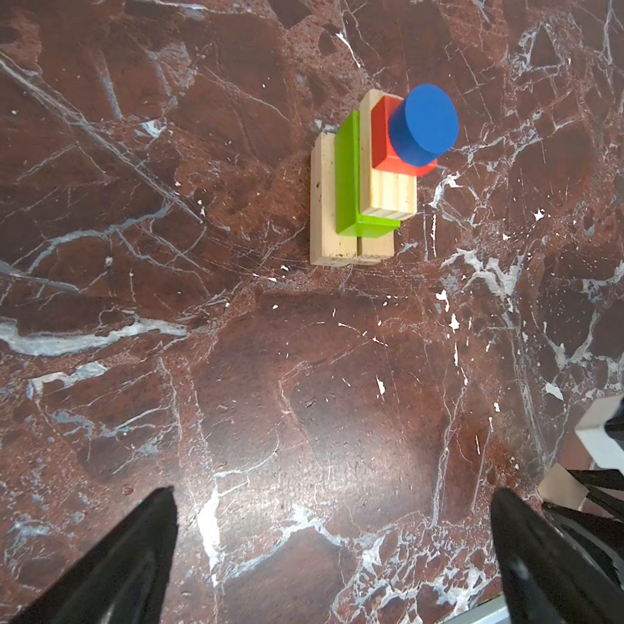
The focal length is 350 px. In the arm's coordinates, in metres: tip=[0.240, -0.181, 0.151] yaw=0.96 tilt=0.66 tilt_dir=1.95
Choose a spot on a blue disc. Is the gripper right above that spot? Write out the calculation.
Blue disc: at (424, 124)
Where the gripper would land: (245, 413)
Error right in the picture: about 0.061 m
Error up in the picture: about 0.136 m
Picture right, in the arm's axes = (cos(yaw), sin(yaw)) = (cos(0.96), sin(0.96)) = (0.574, 0.819)
Picture up, in the arm's axes = (-sin(yaw), cos(yaw)) = (-0.819, 0.574)
Move = error right * picture right + error up * picture up = 0.061 * (0.574, 0.819) + 0.136 * (-0.819, 0.574) = (-0.076, 0.128) m
New position = tip + move = (0.240, -0.181) + (-0.076, 0.128) = (0.164, -0.053) m
Length of the move = sqrt((-0.076)^2 + 0.128^2) = 0.149 m
Lined up (within 0.02 m)? 0.149 >= 0.02, so no
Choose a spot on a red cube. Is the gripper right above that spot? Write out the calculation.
Red cube: at (382, 143)
Where the gripper would land: (245, 413)
Error right in the picture: about 0.050 m
Error up in the picture: about 0.135 m
Picture right, in the arm's axes = (cos(yaw), sin(yaw)) = (cos(0.96), sin(0.96)) = (0.574, 0.819)
Picture up, in the arm's axes = (-sin(yaw), cos(yaw)) = (-0.819, 0.574)
Move = error right * picture right + error up * picture up = 0.050 * (0.574, 0.819) + 0.135 * (-0.819, 0.574) = (-0.082, 0.118) m
New position = tip + move = (0.240, -0.181) + (-0.082, 0.118) = (0.158, -0.063) m
Length of the move = sqrt((-0.082)^2 + 0.118^2) = 0.144 m
Lined up (within 0.02 m)? 0.144 >= 0.02, so no
